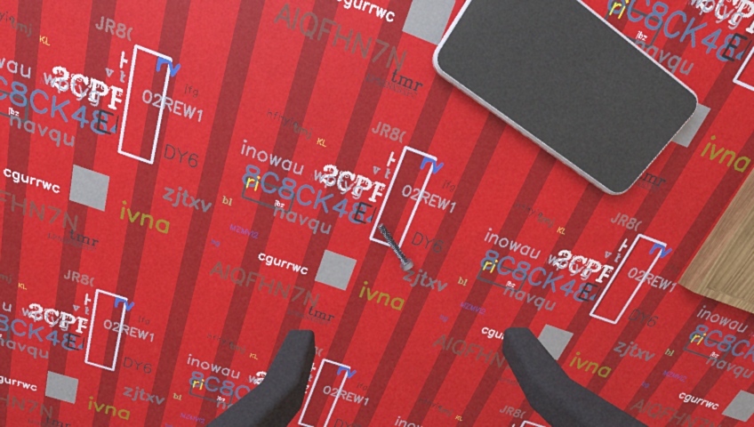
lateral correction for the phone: Right
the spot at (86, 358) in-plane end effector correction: 23.9 centimeters to the left, 10.8 centimeters down
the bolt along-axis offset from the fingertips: 12.1 centimeters
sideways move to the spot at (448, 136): 3.5 centimeters to the right
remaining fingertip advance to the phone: 11.8 centimeters
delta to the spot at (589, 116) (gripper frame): 11.8 centimeters to the right, 7.5 centimeters up, 11.9 centimeters forward
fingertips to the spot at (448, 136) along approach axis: 12.7 centimeters
